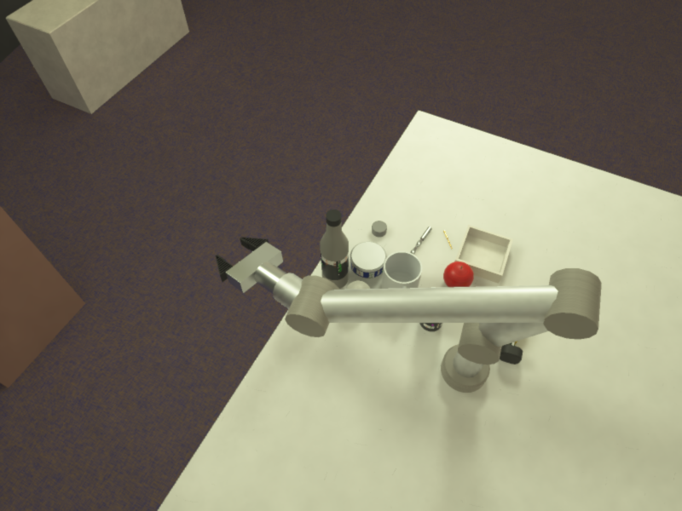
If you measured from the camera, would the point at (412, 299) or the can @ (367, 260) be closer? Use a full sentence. From the camera's viewpoint, the closer of the point at (412, 299) and the can @ (367, 260) is the point at (412, 299).
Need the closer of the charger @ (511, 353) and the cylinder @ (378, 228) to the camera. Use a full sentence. In the comparison between the charger @ (511, 353) and the cylinder @ (378, 228), the closer to the camera is the charger.
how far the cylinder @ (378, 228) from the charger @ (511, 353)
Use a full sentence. The distance of the cylinder @ (378, 228) from the charger @ (511, 353) is about 416 mm.
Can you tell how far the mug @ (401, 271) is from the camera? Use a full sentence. The distance between the lens and the mug @ (401, 271) is 1167 mm.
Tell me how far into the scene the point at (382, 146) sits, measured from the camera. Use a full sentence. In this image, the depth of the point at (382, 146) is roughly 2546 mm.
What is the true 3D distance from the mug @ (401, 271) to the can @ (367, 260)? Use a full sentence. Between the mug @ (401, 271) and the can @ (367, 260), the distance is 86 mm.
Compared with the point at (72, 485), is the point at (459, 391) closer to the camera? yes
